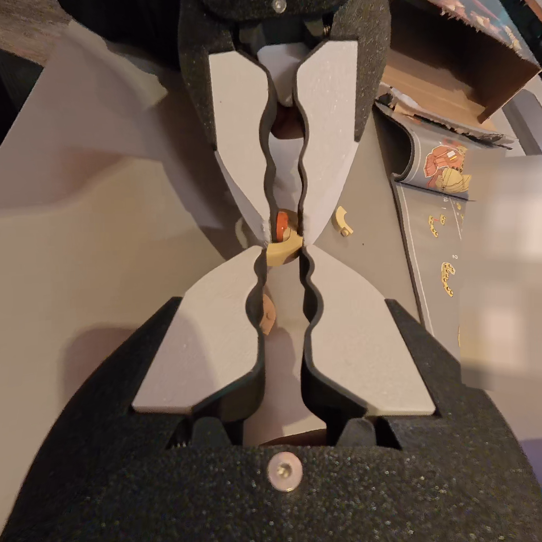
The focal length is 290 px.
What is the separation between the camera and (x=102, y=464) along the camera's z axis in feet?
0.18

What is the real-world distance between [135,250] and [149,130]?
105mm

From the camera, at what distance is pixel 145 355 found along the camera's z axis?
0.08 m

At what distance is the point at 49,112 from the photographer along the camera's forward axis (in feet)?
0.69

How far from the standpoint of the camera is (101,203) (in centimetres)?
19.3

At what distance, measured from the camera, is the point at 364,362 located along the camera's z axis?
0.239 ft

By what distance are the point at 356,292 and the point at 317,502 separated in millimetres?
62

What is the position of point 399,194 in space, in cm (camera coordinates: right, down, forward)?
(12.4, -7.3, 27.5)

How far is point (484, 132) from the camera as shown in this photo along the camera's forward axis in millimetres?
349

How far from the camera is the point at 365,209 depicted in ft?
0.86

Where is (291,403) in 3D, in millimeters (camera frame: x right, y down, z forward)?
(13, 79, 173)

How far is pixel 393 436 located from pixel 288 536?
0.091 ft

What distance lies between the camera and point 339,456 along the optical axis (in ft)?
0.17

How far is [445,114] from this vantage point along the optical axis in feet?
1.25

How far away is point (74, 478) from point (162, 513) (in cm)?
2.0

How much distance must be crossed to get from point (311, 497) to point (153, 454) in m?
0.03

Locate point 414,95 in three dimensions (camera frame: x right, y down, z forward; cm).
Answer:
(19.1, -23.1, 37.7)

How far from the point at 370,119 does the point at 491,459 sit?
0.35 metres
